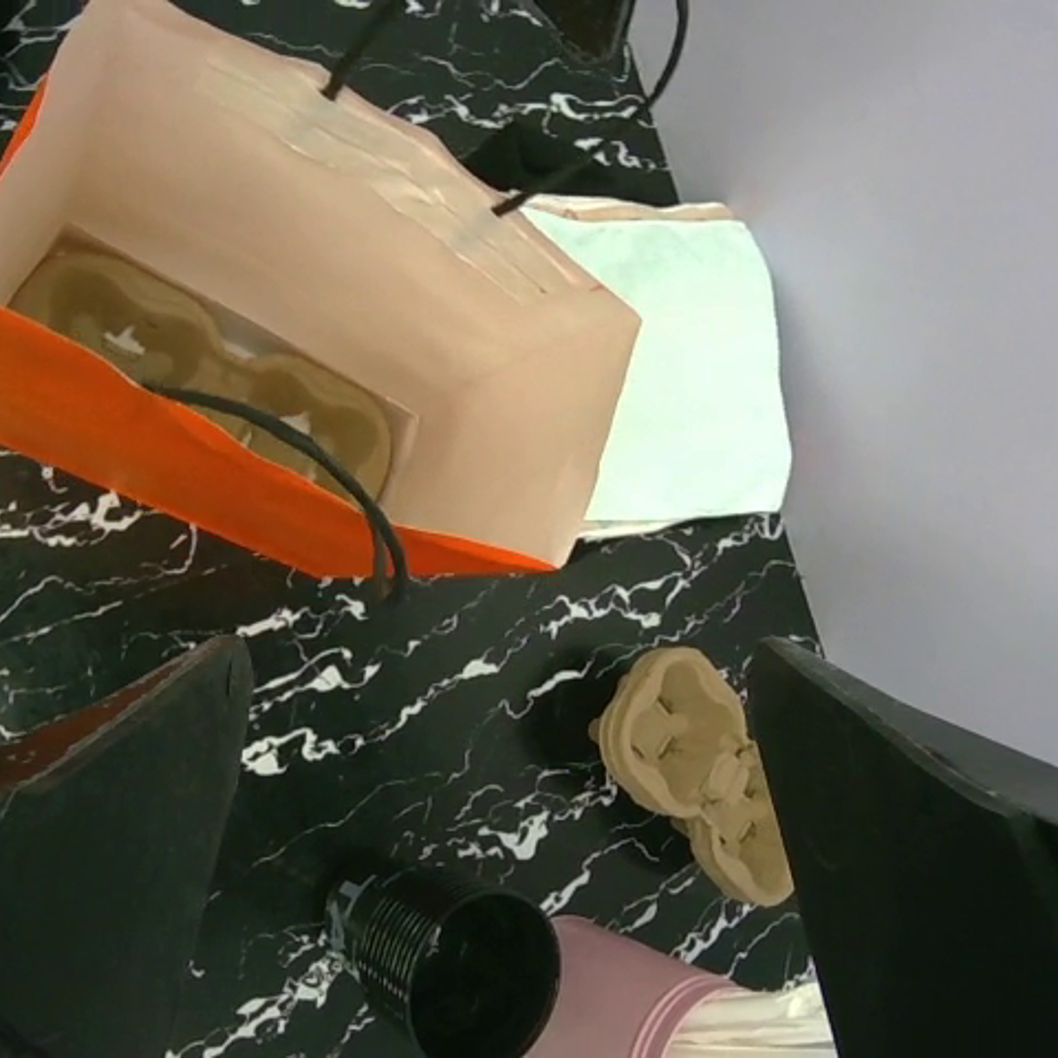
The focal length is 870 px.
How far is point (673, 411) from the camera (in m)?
0.651
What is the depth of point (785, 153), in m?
0.662
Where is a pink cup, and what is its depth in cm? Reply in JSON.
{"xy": [627, 997], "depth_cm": 50.5}
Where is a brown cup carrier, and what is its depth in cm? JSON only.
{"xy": [677, 748], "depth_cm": 65.1}
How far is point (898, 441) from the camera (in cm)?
67.0
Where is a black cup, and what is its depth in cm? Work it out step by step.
Location: (457, 957)
Endpoints: (347, 963), (558, 963)
Span in pixels = 558 - 347 = 211 px
Real span ~ 11.3 cm
Distance = focal length * real span / span in pixels = 870 * 11.3 / 211 = 46.6 cm
